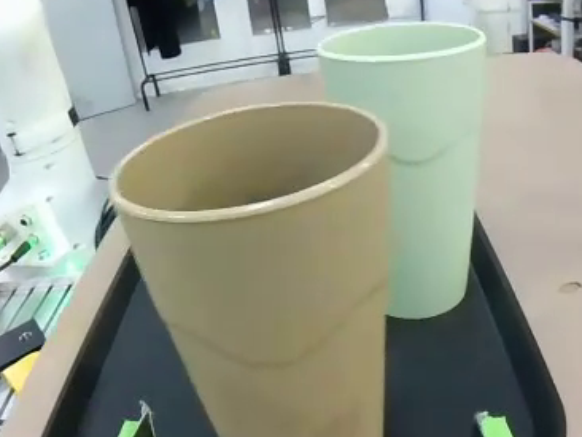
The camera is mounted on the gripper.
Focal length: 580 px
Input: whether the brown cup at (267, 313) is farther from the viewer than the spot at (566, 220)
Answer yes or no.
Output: no
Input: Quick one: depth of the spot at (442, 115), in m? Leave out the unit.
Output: 0.262
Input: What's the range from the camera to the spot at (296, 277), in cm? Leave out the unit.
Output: 15.2
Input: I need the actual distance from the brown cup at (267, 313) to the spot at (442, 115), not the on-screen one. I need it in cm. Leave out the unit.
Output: 15.0
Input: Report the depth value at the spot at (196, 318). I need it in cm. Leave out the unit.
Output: 16.4
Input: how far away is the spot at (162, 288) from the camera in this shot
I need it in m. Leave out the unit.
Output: 0.166
